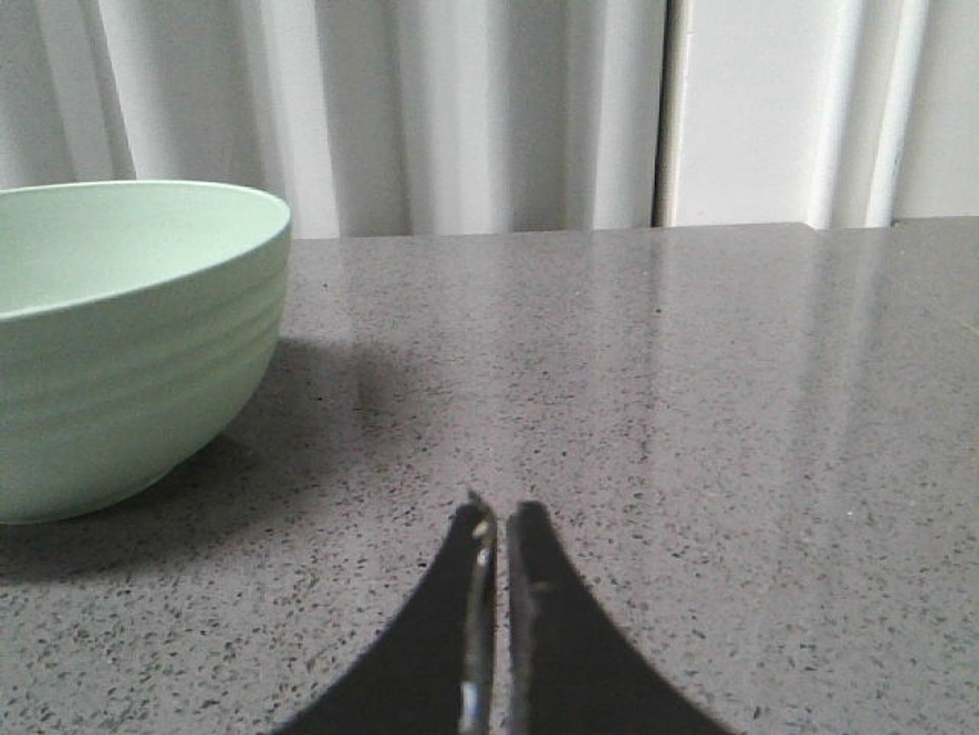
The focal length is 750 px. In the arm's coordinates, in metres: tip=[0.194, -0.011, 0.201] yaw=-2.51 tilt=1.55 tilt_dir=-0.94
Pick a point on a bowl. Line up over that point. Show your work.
Bowl: pixel (144, 287)
Where the gripper would land: below the image
Error right in the image ≈ -0.098 m
Error up in the image ≈ 0.112 m
Image right, in the arm's axes = (cos(yaw), sin(yaw)) = (cos(-2.51), sin(-2.51)) = (-0.807, -0.590)
Image up, in the arm's axes = (-sin(yaw), cos(yaw)) = (0.590, -0.807)
Move = error right × image right + error up × image up = -0.098 × (-0.807, -0.590) + 0.112 × (0.590, -0.807) = (0.145, -0.033) m
Target = tip + move = (0.194, -0.011) + (0.145, -0.033) = (0.339, -0.044) m
Length of the move = √(0.145² + (-0.033)²) = 0.149 m
Lined up before the move (within 0.02 m)? 0.149 ≥ 0.02, so no
